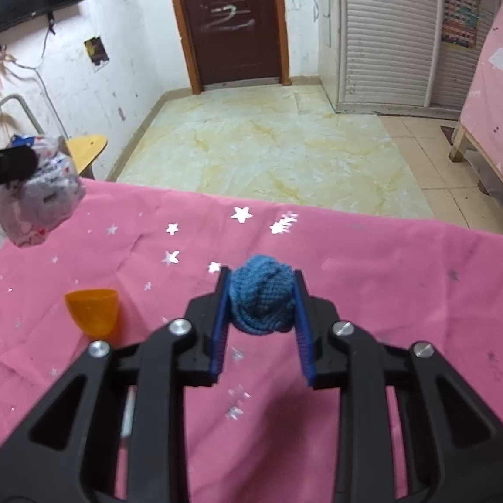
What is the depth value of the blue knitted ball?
Along the camera's viewing axis, the blue knitted ball is 10.1 cm out.
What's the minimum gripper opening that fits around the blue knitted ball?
For the blue knitted ball, the width is 2.5 cm.
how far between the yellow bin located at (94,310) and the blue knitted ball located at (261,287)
Between the yellow bin located at (94,310) and the blue knitted ball located at (261,287), the distance is 12.4 cm.
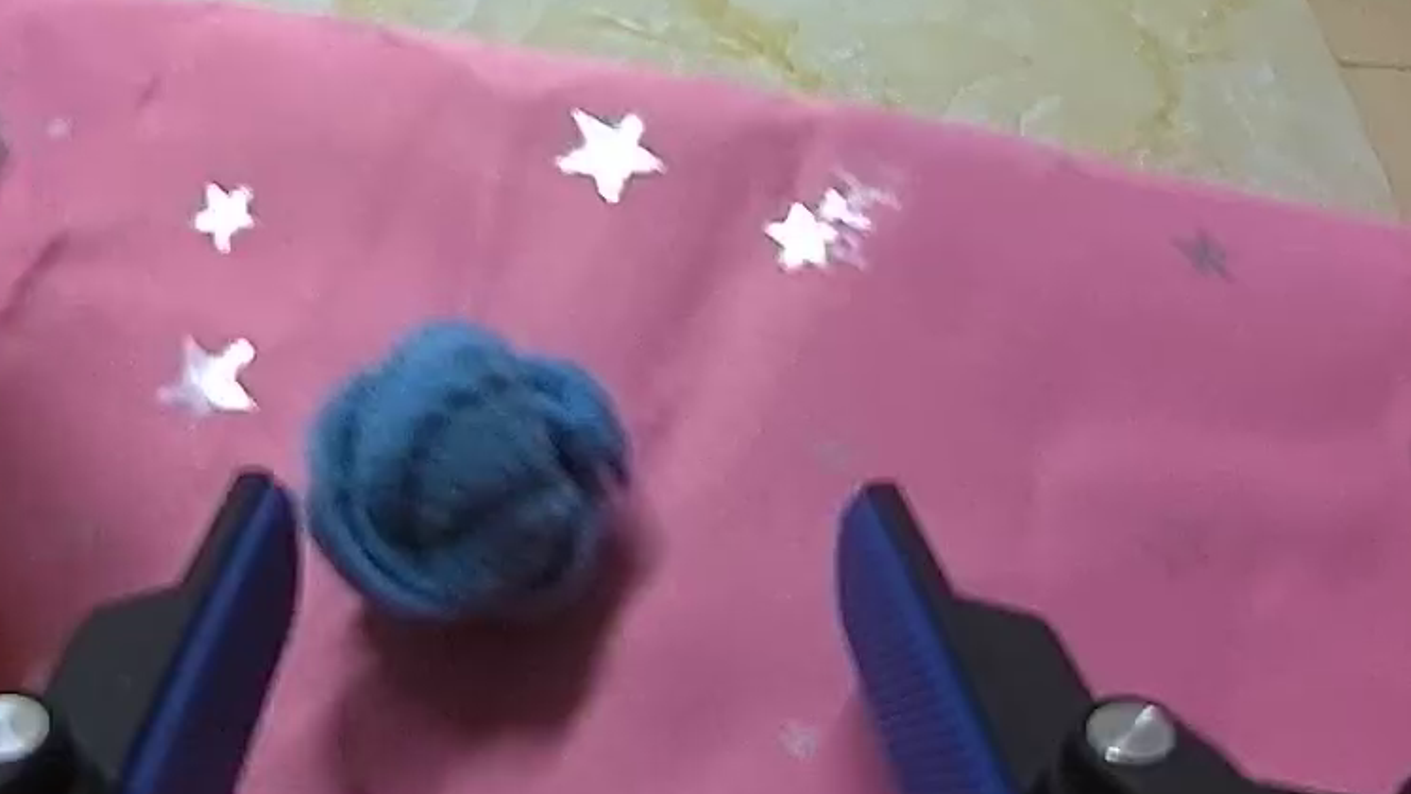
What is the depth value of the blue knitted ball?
Along the camera's viewing axis, the blue knitted ball is 12.2 cm out.
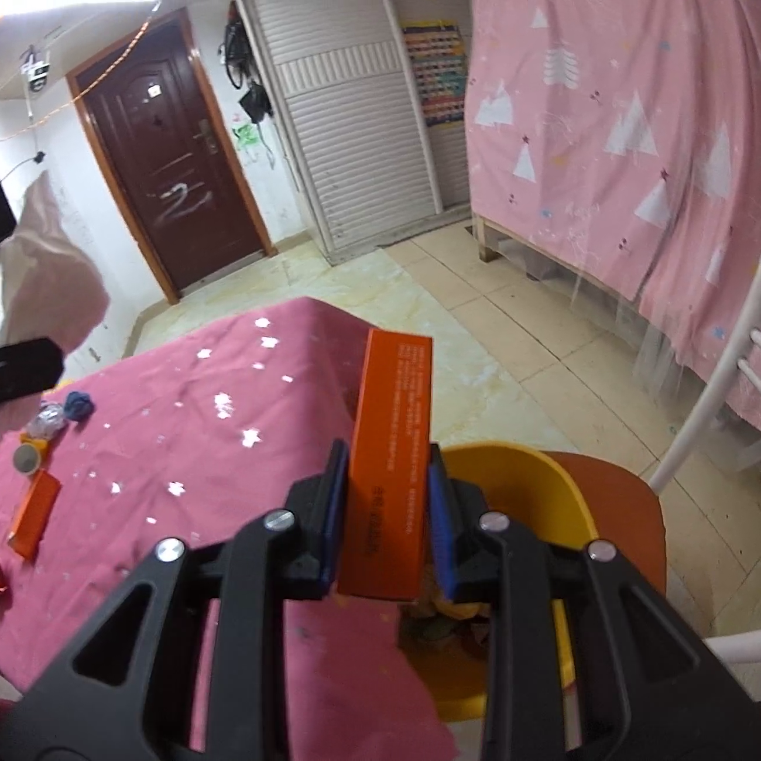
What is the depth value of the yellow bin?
Along the camera's viewing axis, the yellow bin is 31.0 cm out.
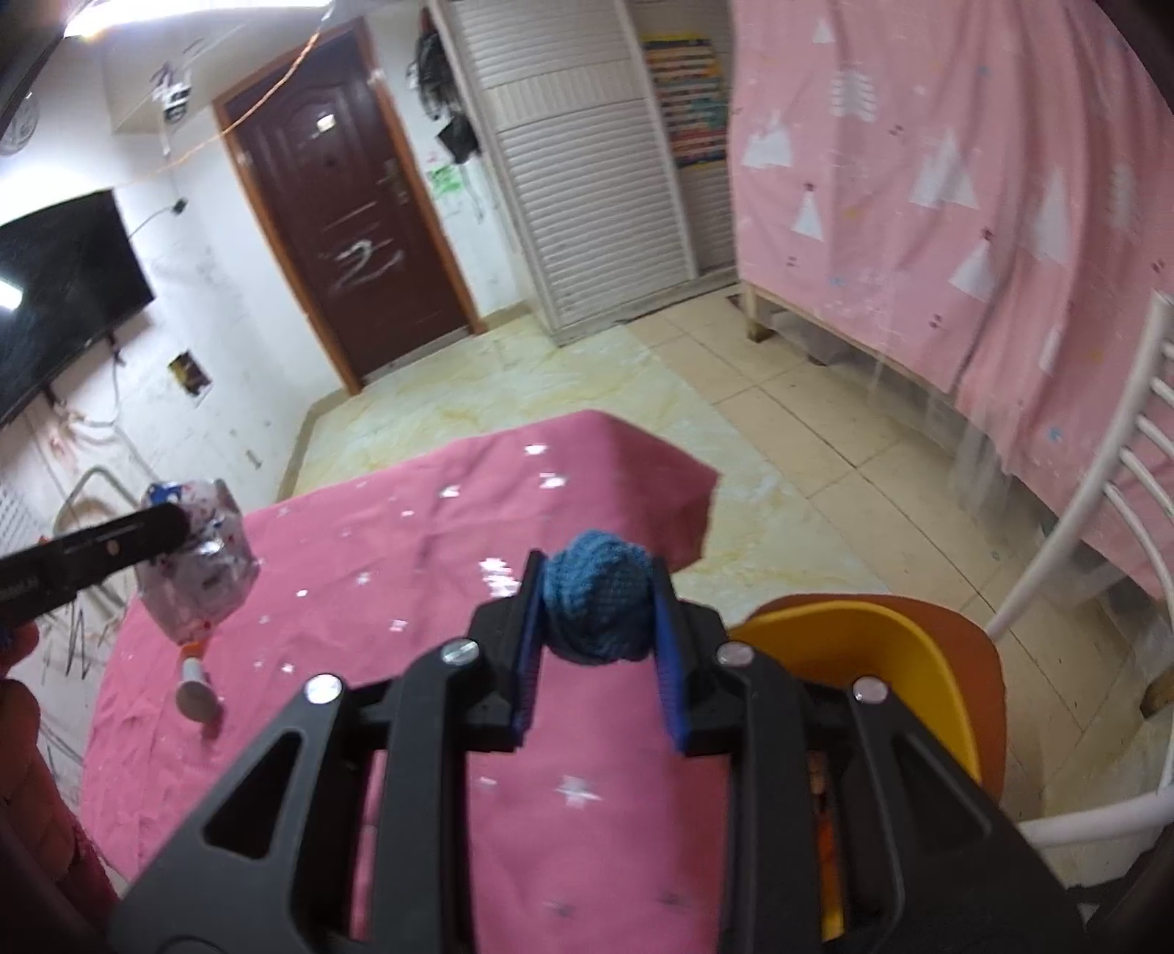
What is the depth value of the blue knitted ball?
Along the camera's viewing axis, the blue knitted ball is 9.9 cm out.
